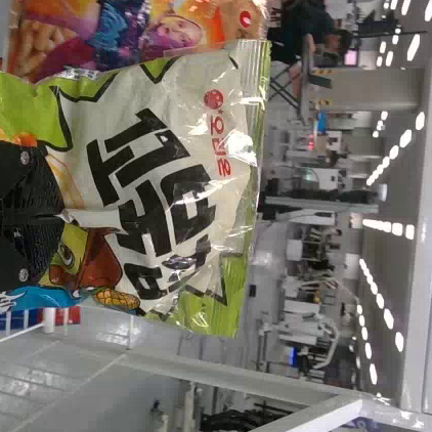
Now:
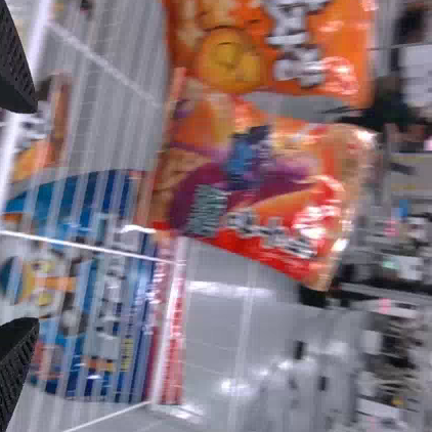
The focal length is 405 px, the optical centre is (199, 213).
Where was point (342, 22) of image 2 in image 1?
out of view
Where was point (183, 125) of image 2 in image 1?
out of view
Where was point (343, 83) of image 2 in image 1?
out of view
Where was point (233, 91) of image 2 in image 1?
out of view
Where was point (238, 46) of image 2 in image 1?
out of view
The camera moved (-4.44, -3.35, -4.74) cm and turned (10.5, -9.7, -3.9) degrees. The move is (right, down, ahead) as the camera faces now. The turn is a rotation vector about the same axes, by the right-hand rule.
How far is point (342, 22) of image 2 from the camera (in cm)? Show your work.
In image 1: out of view, so can't triangulate
Estimated depth ≈ 40.1 cm
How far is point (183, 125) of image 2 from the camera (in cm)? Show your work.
In image 1: out of view, so can't triangulate
Estimated depth ≈ 40.9 cm
